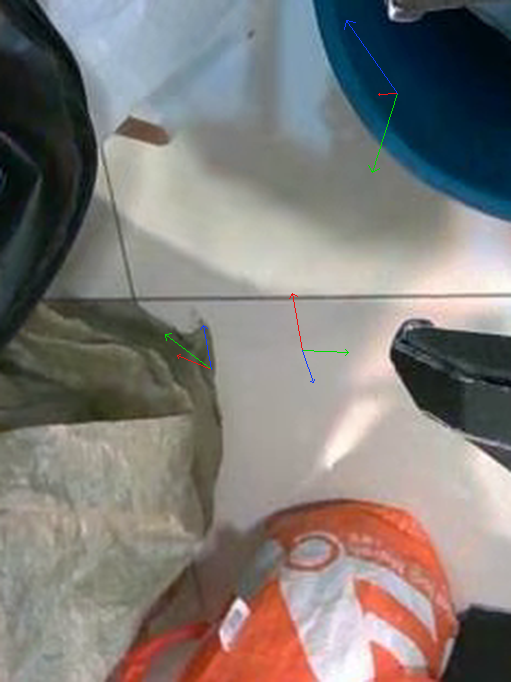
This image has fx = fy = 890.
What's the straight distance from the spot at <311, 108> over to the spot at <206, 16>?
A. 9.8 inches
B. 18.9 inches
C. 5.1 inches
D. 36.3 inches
A
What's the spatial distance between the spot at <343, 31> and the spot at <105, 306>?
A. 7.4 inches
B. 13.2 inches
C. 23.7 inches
C
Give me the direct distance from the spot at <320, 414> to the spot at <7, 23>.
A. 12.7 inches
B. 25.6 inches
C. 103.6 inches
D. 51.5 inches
B
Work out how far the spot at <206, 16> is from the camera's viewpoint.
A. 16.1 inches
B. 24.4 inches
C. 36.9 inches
B
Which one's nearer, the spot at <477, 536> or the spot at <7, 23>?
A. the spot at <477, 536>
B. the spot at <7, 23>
B
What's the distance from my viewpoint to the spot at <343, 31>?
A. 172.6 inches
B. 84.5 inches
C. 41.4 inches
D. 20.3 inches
D
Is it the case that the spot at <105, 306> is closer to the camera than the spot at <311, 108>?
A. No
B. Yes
A
